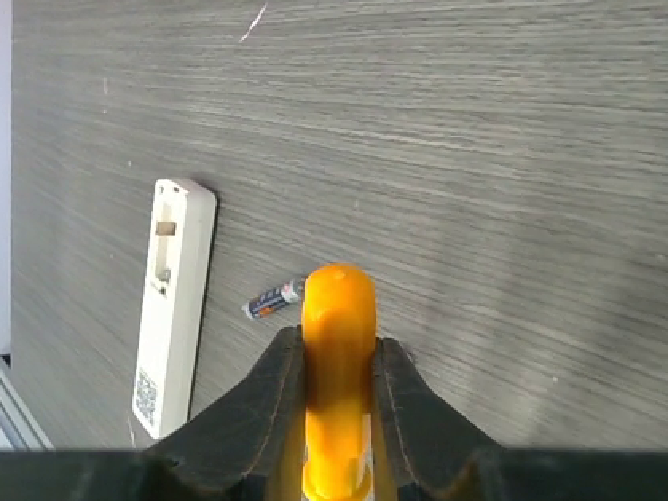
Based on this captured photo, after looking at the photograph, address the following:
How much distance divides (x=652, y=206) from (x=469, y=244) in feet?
0.202

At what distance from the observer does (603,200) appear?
174 mm

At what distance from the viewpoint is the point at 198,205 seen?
1.065ft

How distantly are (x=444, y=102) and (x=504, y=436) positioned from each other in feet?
0.375

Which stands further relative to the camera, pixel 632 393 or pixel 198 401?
pixel 198 401

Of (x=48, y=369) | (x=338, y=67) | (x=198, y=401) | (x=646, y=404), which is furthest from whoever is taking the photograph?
(x=48, y=369)

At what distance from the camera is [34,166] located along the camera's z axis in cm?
57.6

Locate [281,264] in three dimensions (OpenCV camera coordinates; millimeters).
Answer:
(-24, 6, 292)

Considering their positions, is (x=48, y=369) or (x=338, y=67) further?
(x=48, y=369)

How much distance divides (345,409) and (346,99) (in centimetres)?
15.1

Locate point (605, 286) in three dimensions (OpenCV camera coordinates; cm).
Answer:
(7.7, 1.0, 17.5)

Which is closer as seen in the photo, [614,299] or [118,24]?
[614,299]

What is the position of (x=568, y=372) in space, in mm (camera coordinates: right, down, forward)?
(70, 37, 184)

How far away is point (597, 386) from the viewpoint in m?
0.177

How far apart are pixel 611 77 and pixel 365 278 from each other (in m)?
0.099

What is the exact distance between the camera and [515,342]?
0.198m

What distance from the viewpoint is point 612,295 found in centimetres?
17.3

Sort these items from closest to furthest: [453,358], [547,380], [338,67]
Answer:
1. [547,380]
2. [453,358]
3. [338,67]

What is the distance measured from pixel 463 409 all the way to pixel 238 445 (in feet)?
0.496

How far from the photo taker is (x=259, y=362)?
11.7cm

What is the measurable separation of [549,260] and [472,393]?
5.5 cm

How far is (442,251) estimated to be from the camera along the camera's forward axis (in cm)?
21.9

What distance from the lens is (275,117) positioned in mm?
291
